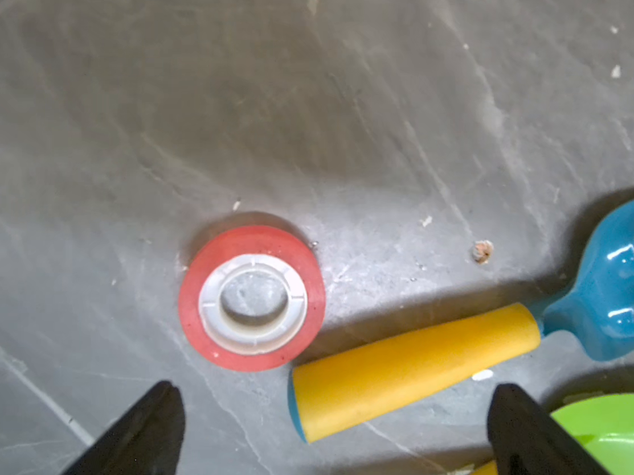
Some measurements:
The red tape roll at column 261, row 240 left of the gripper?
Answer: yes
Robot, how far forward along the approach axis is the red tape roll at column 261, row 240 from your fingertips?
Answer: 5.5 cm
